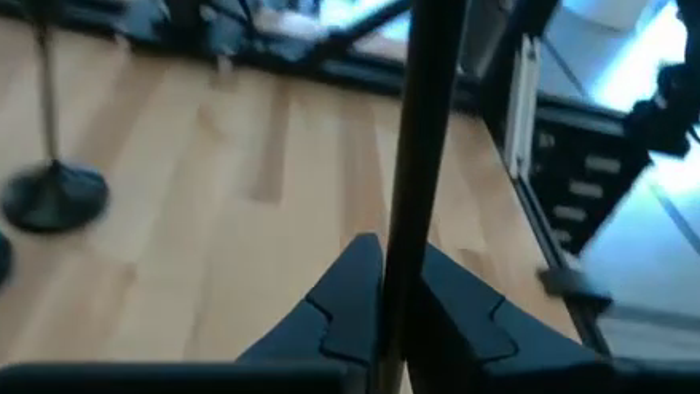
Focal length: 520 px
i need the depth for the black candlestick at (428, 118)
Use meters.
0.070
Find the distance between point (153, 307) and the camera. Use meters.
0.332
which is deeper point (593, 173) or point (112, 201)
point (593, 173)
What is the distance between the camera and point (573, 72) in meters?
3.218
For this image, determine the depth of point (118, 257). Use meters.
0.354
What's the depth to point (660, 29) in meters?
4.033
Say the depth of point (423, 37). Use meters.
0.064
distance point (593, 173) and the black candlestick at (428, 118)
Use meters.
0.707
